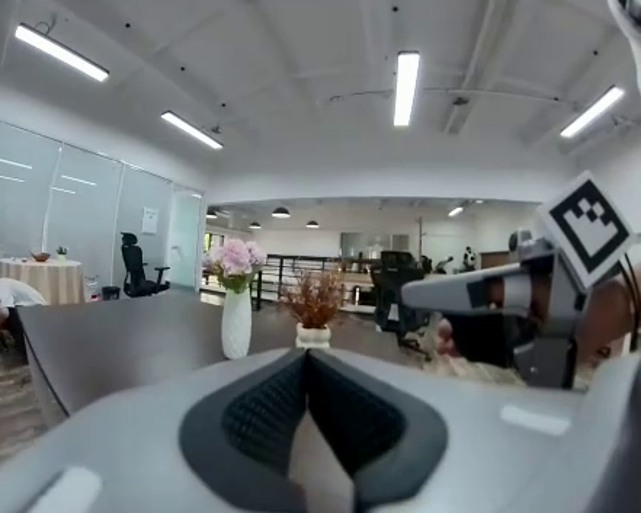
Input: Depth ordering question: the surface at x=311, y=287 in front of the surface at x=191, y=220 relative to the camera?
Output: Yes.
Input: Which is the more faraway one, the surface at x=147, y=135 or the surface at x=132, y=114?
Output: The surface at x=147, y=135.
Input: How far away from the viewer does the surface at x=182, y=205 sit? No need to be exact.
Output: 3.9 m.
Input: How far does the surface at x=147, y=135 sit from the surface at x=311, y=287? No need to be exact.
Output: 4.4 m.
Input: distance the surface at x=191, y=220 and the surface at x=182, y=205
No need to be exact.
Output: 0.4 m.
